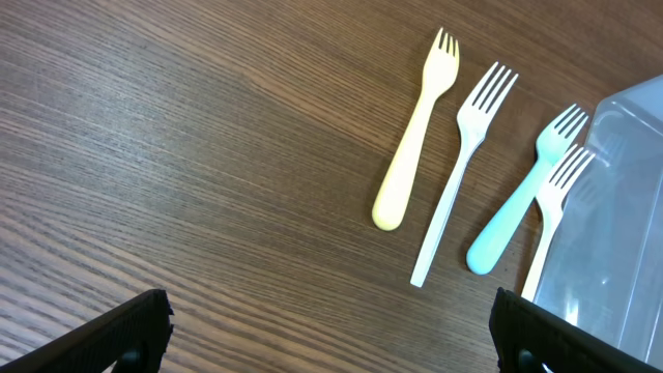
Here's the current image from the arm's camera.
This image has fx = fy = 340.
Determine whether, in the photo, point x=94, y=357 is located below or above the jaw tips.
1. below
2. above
1
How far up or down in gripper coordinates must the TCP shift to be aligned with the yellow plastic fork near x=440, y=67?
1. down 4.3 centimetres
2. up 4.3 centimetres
2
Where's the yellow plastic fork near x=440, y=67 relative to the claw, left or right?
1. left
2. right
2
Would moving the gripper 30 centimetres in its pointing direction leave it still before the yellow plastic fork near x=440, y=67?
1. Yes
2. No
2
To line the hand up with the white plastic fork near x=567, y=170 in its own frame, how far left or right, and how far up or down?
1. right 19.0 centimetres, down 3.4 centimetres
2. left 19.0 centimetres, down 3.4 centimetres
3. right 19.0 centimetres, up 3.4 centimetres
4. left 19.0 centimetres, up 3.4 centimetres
1
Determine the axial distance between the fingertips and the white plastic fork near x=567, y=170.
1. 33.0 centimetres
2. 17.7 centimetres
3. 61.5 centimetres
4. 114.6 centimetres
2
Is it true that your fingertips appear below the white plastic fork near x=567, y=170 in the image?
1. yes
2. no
1
